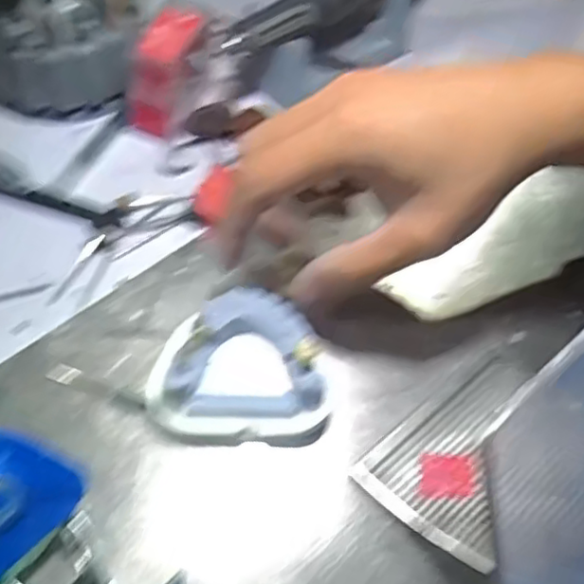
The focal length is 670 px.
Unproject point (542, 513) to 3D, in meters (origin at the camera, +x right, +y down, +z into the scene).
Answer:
(0.100, 0.089, 0.267)

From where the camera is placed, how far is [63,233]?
0.36 metres

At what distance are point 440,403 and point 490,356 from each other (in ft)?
0.13

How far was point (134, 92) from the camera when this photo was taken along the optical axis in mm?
404

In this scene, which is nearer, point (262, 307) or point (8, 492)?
point (8, 492)

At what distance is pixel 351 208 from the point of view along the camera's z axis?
347 mm

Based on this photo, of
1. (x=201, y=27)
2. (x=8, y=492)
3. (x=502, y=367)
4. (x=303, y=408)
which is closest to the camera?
(x=8, y=492)

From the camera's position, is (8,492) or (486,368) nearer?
(8,492)

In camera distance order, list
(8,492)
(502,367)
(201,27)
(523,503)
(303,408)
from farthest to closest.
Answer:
(201,27) → (502,367) → (303,408) → (523,503) → (8,492)

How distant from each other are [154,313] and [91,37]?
15.9cm

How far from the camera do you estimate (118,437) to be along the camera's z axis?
0.971 ft

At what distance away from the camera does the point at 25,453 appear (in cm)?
24.4

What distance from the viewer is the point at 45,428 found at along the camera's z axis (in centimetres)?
29.4

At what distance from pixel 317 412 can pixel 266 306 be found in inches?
2.18

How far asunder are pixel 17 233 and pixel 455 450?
0.824ft

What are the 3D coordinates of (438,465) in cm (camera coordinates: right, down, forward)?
(6.4, 7.6, 29.2)

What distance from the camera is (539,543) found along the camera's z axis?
0.26 m

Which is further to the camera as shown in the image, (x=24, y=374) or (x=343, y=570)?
(x=24, y=374)

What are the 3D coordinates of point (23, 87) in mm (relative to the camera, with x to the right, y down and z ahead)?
(-155, -116, 393)

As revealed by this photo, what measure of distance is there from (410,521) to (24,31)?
1.042ft

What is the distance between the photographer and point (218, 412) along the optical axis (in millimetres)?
294

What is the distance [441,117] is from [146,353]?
16.7 cm

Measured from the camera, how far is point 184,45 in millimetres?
396
